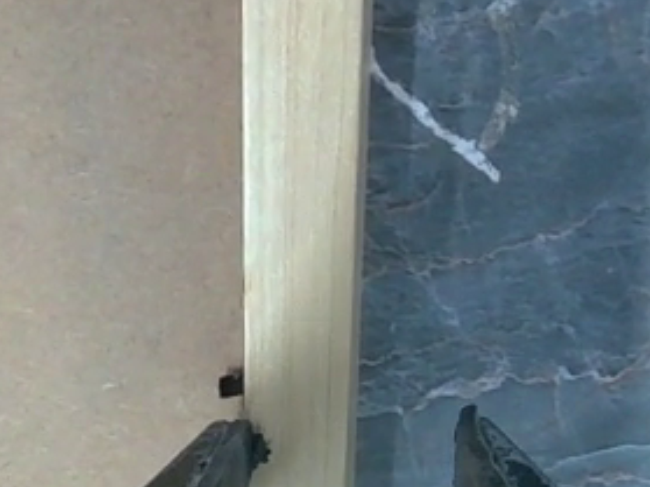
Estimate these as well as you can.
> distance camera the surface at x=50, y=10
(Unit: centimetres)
13.9
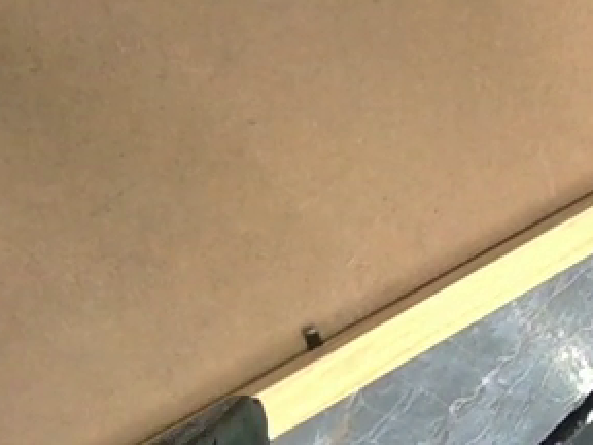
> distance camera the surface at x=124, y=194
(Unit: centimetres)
23.9
